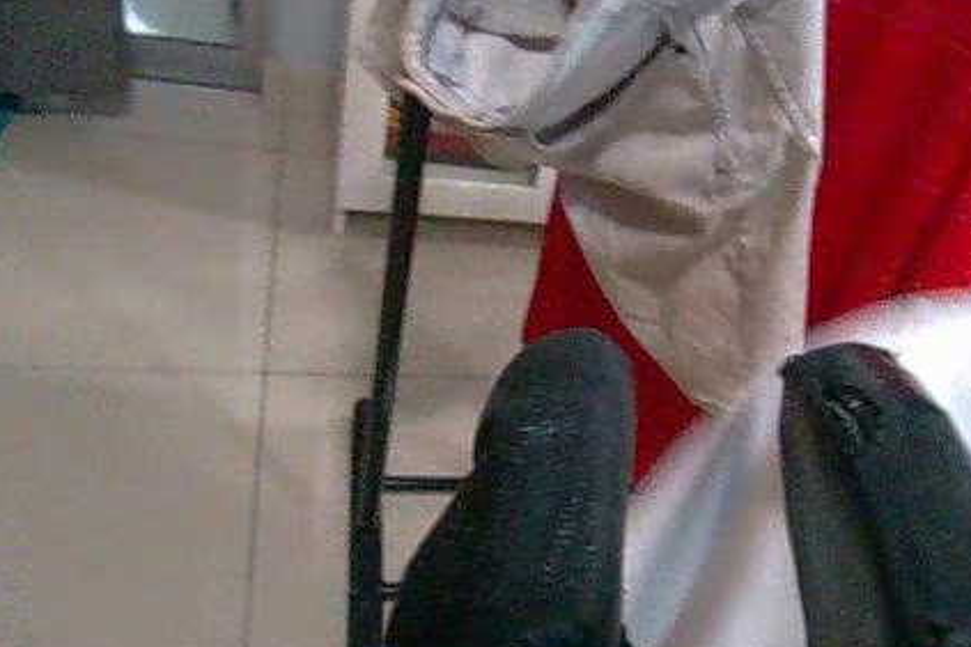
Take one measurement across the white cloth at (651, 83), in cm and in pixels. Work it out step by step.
Physical size ≈ 27.3 cm
Edge pixels: (398, 83), (820, 83)
Size in the image = 820 - 398 = 422 px
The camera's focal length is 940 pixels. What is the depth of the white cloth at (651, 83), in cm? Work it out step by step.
Depth = focal length × physical size / size in the image = 940 × 27.3 / 422 = 60.8 cm
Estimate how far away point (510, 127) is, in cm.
59.5
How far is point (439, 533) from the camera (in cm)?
6.9
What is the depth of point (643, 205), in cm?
68.9
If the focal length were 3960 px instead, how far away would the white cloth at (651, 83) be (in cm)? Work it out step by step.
Depth = focal length × physical size / size in the image = 3960 × 27.3 / 422 = 256.2 cm
